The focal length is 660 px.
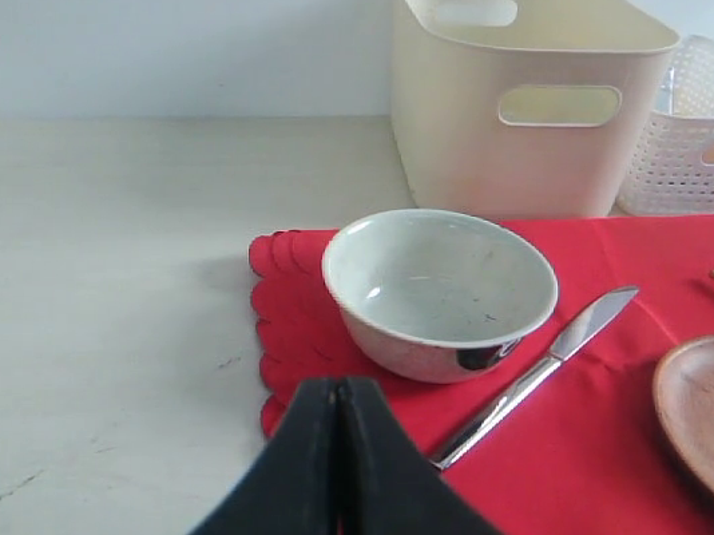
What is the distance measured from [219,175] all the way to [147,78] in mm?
145

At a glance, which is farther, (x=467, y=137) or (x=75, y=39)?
(x=75, y=39)

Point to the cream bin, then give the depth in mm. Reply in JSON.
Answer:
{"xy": [520, 86], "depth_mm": 407}

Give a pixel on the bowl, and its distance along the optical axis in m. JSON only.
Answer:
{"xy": [441, 288], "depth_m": 0.408}

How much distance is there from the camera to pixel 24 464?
30.9cm

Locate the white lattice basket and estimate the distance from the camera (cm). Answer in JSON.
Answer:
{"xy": [707, 135], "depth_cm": 47.2}

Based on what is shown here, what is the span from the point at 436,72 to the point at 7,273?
0.310 metres

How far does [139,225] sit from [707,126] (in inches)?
16.04

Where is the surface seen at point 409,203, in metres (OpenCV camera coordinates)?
(0.042, -0.051, 0.525)

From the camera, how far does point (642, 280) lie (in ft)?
1.427

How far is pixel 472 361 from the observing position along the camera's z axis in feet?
1.036

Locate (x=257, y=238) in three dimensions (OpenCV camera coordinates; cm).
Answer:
(-6.8, -2.0, 44.4)

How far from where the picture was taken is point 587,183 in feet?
1.529

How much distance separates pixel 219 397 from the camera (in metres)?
0.348

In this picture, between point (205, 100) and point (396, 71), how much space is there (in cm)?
19.1

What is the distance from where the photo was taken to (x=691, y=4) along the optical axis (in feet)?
2.083

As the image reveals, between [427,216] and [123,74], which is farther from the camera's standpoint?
[123,74]

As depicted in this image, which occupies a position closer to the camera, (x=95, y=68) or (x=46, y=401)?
(x=46, y=401)

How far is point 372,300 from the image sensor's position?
0.399 meters

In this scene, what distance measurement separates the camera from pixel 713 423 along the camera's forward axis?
339 millimetres
